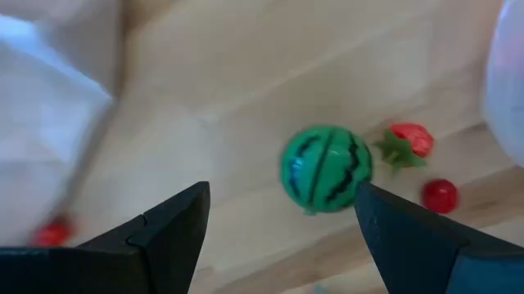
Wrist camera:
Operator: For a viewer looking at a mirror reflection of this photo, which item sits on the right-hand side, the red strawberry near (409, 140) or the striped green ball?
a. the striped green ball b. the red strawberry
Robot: a
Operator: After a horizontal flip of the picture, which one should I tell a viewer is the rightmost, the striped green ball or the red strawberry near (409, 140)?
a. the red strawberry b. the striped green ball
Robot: b
